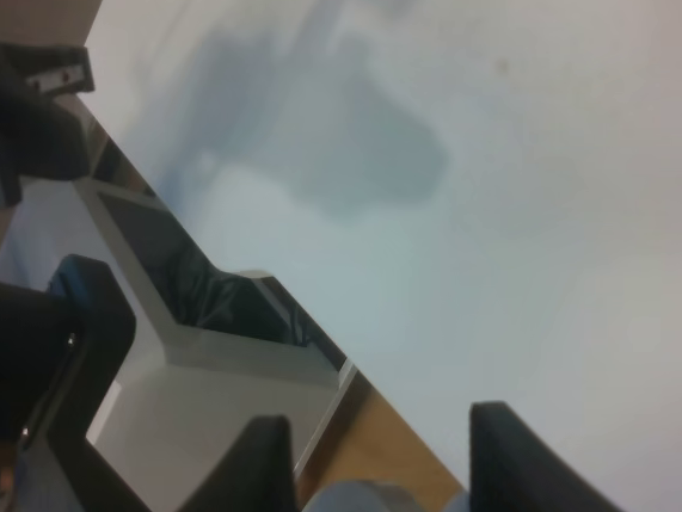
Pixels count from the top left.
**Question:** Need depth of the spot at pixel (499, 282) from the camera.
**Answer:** 23.6 centimeters

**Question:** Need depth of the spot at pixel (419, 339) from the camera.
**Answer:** 25.7 centimeters

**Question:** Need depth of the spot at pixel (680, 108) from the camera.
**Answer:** 20.4 centimeters

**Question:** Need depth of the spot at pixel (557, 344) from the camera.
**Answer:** 21.6 centimeters

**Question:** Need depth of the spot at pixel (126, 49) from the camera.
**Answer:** 64.5 centimeters

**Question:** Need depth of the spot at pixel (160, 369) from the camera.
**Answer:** 118.0 centimeters

